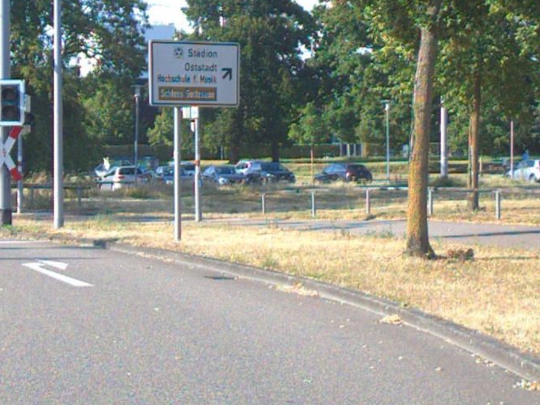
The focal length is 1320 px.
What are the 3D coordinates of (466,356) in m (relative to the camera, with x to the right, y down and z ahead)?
(1.50, 1.13, 10.42)

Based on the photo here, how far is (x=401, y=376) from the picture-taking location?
30.8ft

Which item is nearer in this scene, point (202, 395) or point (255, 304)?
point (202, 395)

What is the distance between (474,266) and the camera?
17.6 m

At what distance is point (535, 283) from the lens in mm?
15526

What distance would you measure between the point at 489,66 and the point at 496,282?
15.4 metres

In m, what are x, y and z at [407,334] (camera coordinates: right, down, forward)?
(1.17, 1.08, 11.56)

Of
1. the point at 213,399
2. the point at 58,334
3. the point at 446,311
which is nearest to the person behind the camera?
the point at 213,399

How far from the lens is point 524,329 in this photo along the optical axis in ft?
35.9

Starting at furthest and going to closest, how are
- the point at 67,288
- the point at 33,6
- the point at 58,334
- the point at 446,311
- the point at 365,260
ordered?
the point at 33,6 > the point at 365,260 > the point at 67,288 > the point at 446,311 > the point at 58,334

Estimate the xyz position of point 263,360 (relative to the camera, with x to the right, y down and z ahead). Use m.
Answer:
(-0.06, 1.12, 10.01)

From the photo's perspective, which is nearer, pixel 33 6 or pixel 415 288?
pixel 415 288

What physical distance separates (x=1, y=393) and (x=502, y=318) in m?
4.90

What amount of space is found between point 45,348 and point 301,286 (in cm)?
585

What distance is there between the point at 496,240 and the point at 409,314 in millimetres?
10127

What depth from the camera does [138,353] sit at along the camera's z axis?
33.6 feet

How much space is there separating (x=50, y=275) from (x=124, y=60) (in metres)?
41.7

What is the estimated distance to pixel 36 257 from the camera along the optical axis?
20.9m

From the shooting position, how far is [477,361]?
10.2m

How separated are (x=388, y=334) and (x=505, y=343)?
149 centimetres

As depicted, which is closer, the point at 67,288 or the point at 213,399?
the point at 213,399

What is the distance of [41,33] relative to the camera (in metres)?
55.4

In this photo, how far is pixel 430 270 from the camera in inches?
679
